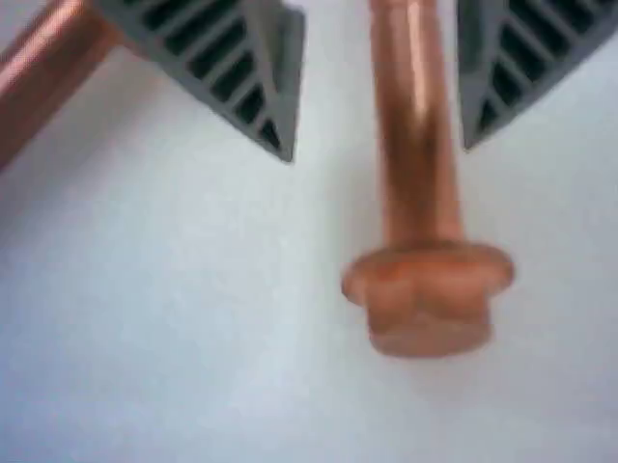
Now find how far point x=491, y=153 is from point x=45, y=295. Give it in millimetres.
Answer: Best guess: 159 millimetres.
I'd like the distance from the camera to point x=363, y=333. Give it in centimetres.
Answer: About 16.0 centimetres from the camera.
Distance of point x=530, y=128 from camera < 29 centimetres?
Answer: yes
